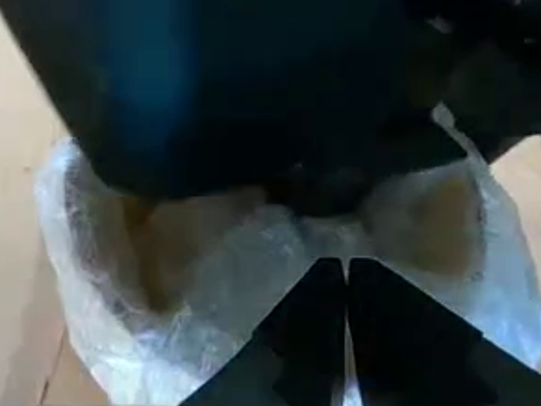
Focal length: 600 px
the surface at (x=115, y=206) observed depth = 13 cm.
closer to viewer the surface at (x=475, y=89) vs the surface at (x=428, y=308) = The surface at (x=428, y=308).
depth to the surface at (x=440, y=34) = 11 cm.
